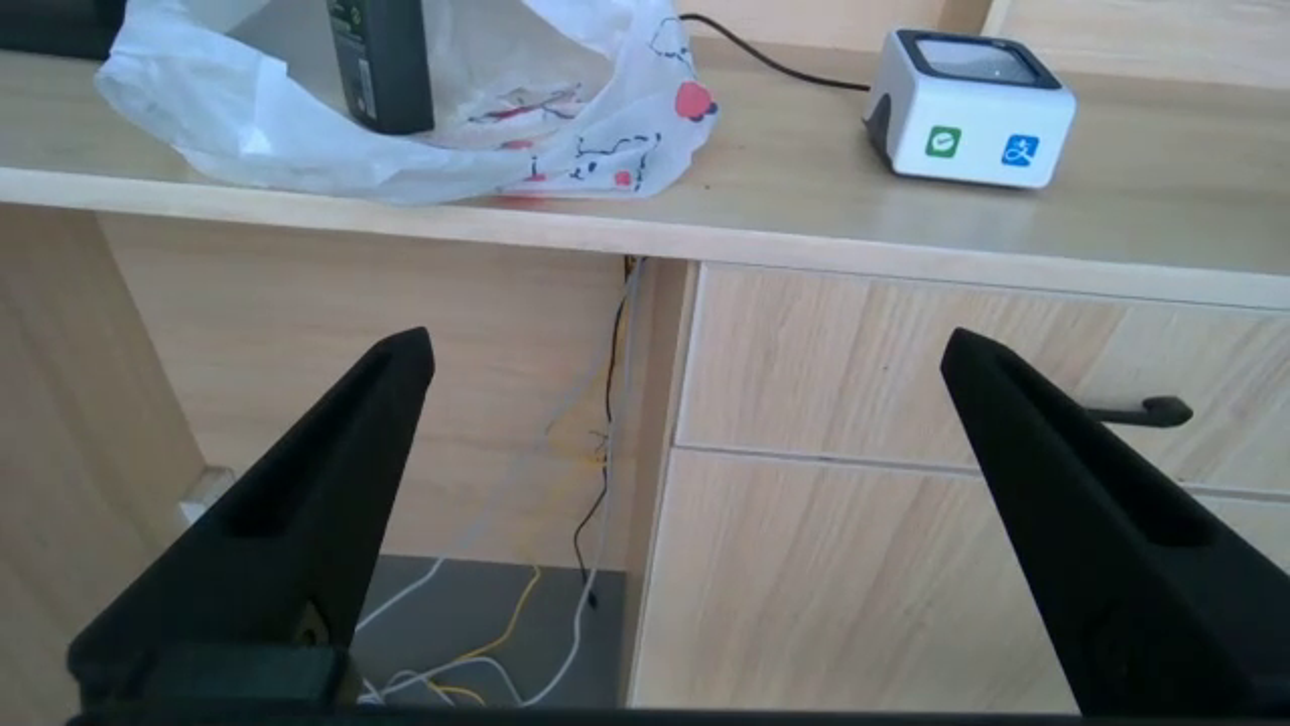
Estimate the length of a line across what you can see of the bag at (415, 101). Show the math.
Physical size: about 28.3 cm
Edges: (109, 101), (712, 101)
Size in the image = 712 - 109 = 603 px
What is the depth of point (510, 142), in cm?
40.5
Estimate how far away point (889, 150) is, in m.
0.408
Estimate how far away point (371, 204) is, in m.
0.324
